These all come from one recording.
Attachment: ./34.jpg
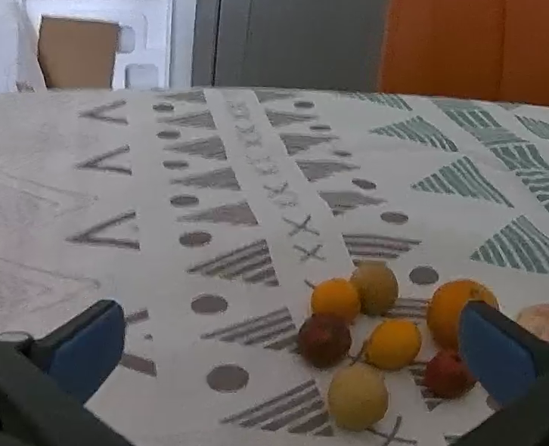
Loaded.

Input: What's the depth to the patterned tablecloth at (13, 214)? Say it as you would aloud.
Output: thirty-two centimetres
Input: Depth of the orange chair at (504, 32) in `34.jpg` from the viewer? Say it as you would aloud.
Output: eighty centimetres
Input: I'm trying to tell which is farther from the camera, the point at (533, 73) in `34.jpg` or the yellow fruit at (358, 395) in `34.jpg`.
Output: the point at (533, 73) in `34.jpg`
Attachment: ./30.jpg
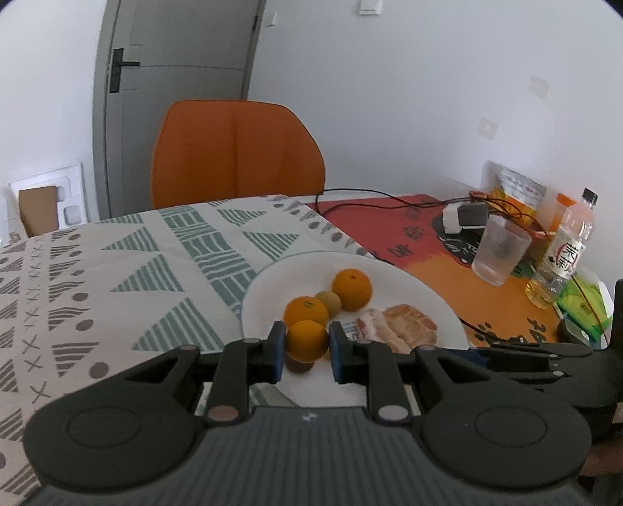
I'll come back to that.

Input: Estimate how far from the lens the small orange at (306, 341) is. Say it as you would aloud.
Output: thirteen centimetres
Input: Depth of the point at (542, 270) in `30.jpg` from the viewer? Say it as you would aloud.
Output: thirty-nine centimetres
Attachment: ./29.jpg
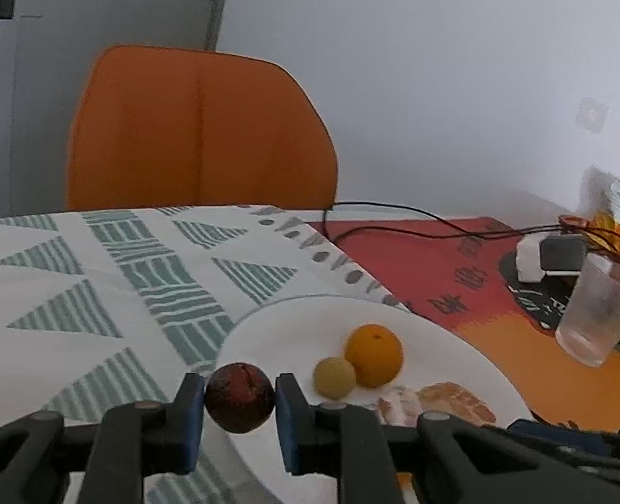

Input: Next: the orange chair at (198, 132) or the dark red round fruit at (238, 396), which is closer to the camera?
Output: the dark red round fruit
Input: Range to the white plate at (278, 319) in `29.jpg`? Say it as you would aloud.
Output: thirty-one centimetres
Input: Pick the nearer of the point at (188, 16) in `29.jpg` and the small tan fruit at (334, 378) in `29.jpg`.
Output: the small tan fruit at (334, 378) in `29.jpg`
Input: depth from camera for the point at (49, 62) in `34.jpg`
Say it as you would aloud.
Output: one hundred fifty-five centimetres
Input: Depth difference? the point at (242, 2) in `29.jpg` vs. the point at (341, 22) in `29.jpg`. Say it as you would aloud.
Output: thirty-four centimetres
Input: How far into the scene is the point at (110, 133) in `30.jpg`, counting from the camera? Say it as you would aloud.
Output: one hundred eleven centimetres
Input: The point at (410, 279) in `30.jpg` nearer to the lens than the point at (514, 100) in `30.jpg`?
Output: yes
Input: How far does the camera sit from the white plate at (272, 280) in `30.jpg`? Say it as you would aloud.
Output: twenty-seven centimetres
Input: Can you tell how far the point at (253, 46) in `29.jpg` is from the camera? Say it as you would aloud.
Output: one hundred forty-five centimetres
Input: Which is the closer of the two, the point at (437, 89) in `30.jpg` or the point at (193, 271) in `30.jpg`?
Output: the point at (193, 271) in `30.jpg`
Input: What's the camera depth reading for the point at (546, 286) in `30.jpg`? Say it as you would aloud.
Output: thirty-eight centimetres
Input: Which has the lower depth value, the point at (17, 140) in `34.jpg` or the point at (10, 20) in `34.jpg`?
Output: the point at (17, 140) in `34.jpg`
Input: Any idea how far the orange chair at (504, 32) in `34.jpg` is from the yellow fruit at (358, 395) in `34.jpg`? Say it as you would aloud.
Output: seventy-six centimetres
